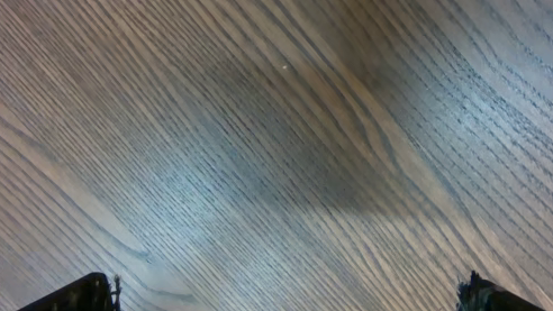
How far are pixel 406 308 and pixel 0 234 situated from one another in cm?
26.7

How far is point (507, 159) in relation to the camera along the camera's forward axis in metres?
0.169

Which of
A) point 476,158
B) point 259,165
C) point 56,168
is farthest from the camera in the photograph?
point 56,168

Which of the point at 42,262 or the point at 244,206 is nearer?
the point at 244,206

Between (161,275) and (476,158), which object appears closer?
(476,158)

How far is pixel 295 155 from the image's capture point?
19.1 cm

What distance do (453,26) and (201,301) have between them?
0.684 feet

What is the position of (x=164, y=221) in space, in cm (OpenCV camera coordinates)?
(-6.6, 4.0, 22.0)

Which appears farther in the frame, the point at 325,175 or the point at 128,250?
the point at 128,250

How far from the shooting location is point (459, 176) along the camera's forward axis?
176mm

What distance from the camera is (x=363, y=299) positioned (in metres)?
0.205

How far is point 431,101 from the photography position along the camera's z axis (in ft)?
0.556

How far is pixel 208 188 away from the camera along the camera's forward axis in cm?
20.7

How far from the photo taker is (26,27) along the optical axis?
20.4cm

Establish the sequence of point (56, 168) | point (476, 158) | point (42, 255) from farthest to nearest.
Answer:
1. point (42, 255)
2. point (56, 168)
3. point (476, 158)

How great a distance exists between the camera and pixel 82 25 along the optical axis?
0.646 ft

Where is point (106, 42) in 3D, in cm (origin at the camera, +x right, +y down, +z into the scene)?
(-8.9, -5.9, 19.7)

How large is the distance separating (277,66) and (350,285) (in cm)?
12.7

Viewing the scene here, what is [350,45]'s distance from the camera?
171 millimetres

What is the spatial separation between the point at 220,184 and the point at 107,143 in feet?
0.231

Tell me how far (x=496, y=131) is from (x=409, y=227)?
0.206ft

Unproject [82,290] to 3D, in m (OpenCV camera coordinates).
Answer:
(-0.045, 0.031, 0.085)

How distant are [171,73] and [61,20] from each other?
0.066 m
